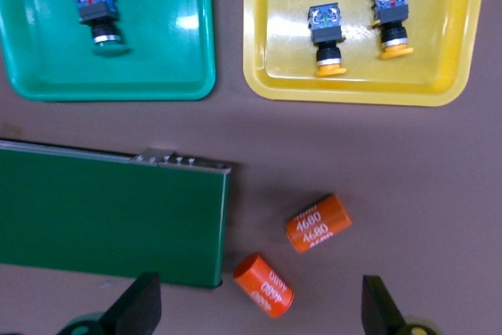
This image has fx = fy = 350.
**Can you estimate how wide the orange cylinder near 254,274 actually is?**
45 mm

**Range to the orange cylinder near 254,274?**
461 mm

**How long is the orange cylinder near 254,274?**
90 mm

